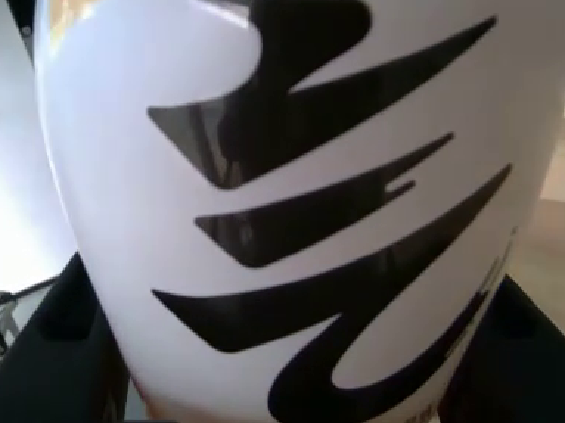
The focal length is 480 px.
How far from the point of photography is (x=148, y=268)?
6.2 cm

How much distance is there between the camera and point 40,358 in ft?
0.237

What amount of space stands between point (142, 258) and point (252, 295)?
0.049ft

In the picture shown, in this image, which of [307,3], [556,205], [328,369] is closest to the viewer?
[307,3]

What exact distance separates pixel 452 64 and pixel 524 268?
22.89 inches

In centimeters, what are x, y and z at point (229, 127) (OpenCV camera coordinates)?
(-0.6, -0.9, 5.0)

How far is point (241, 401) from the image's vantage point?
7.1 cm

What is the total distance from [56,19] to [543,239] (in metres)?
0.665

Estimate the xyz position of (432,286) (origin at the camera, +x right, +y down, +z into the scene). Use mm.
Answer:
(19, 10, 64)

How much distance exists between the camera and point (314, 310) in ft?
0.204

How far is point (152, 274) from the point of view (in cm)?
6.2

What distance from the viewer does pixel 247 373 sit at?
0.068m

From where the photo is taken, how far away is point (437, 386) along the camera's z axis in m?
0.078

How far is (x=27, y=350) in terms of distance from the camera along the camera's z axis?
7.4 cm

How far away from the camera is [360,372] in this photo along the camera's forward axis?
0.226 ft

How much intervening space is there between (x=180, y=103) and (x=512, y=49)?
3.6 centimetres

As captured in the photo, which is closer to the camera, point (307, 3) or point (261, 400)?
point (307, 3)

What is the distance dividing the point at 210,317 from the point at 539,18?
0.051 metres

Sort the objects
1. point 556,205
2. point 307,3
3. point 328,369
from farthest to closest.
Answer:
point 556,205 > point 328,369 > point 307,3

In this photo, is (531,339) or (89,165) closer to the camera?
(89,165)

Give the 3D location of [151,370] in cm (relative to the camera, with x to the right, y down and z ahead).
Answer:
(-2.1, 2.5, 7.4)

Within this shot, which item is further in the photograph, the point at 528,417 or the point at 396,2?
the point at 528,417

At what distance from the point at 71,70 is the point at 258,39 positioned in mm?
22
